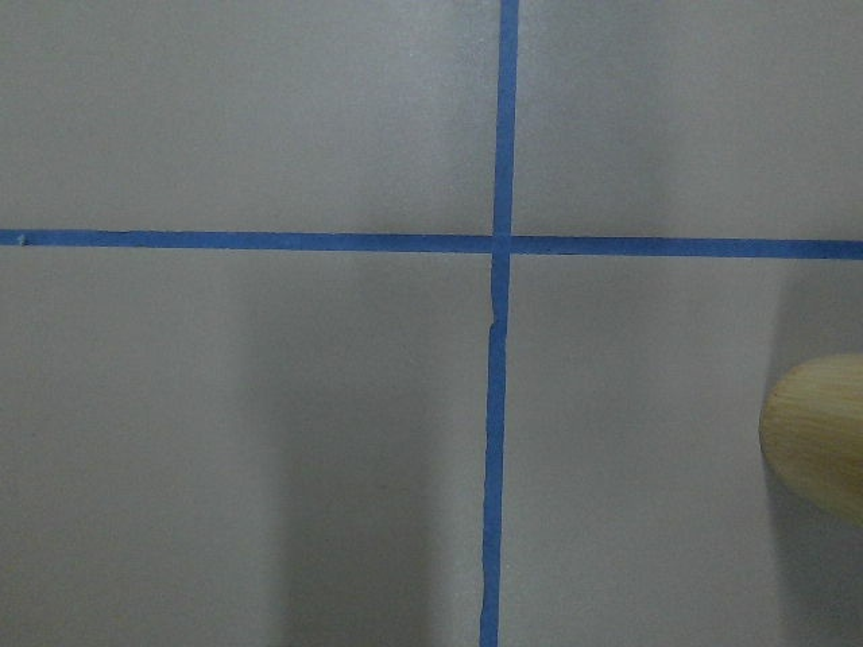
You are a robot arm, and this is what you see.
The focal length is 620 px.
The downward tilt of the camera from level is 86 degrees.
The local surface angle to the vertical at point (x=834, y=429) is 2 degrees.
